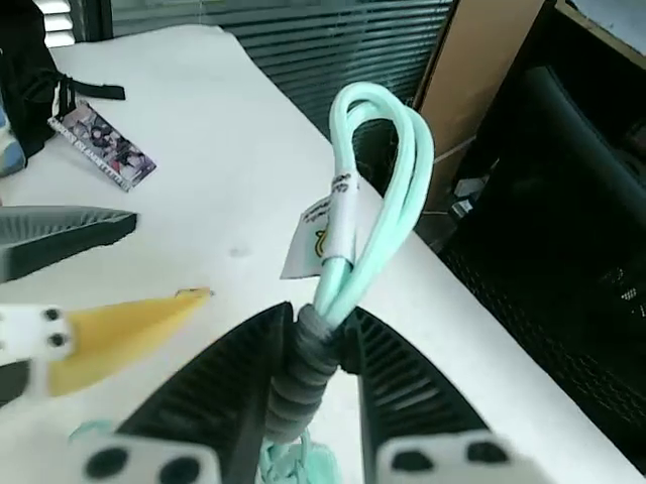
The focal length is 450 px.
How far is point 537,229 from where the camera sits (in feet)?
2.00

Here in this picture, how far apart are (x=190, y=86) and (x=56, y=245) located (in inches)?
18.95

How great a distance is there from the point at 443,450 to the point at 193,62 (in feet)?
2.25

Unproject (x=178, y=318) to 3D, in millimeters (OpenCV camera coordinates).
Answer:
(-70, 34, 207)

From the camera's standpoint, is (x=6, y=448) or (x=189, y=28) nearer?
(x=6, y=448)

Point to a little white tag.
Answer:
(328,227)

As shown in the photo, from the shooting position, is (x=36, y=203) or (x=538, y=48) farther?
(x=538, y=48)

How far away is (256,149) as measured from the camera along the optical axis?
0.60 meters

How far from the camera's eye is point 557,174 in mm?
524

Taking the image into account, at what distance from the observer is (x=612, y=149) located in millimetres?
468

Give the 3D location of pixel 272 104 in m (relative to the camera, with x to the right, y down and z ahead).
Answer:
(-0.087, -0.200, 0.659)

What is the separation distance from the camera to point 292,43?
0.86 meters

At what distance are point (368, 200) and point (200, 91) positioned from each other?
276 millimetres

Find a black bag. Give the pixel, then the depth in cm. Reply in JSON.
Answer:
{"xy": [25, 71], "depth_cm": 43.7}

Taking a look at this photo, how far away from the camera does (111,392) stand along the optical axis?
377mm

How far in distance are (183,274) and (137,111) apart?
0.794 feet

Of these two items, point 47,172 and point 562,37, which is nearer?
point 47,172

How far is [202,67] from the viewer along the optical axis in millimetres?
657

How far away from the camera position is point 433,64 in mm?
1064
